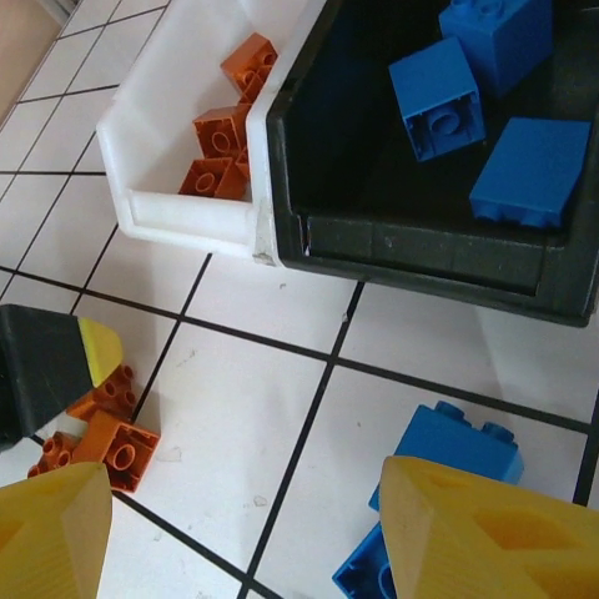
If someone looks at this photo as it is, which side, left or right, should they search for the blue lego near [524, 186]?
Right
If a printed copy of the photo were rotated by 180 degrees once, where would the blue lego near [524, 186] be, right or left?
Left
